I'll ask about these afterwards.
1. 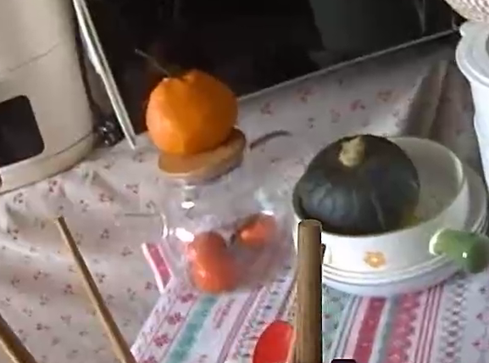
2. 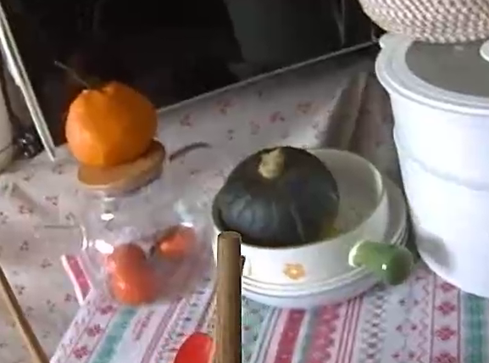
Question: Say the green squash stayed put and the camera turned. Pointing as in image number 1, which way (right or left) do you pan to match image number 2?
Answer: right

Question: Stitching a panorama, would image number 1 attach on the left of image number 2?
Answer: yes

